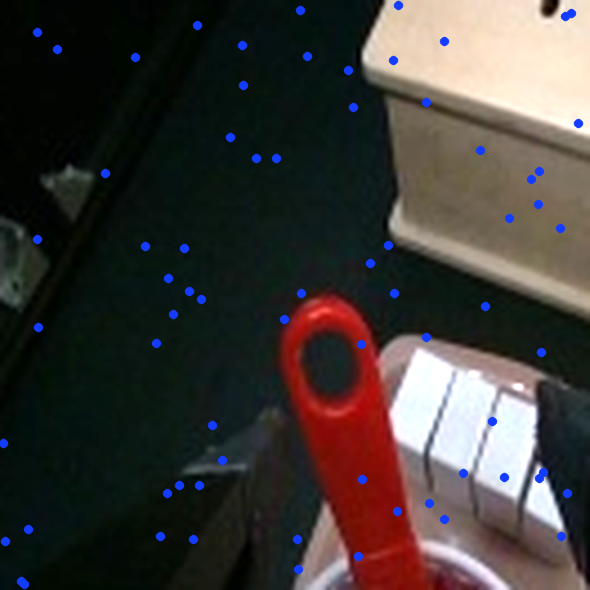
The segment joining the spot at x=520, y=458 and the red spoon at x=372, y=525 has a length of 4.5 inches.
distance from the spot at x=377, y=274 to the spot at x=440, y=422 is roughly 3.7 inches
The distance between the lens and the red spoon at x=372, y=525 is 7.6 inches.
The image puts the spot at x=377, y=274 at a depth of 14.9 inches.
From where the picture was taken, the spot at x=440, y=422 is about 11.8 inches away.
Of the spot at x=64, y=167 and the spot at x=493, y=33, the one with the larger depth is the spot at x=64, y=167.
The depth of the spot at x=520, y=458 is 11.1 inches.
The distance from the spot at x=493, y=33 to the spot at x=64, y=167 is 10.2 inches.
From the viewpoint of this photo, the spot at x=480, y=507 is 11.7 inches away.
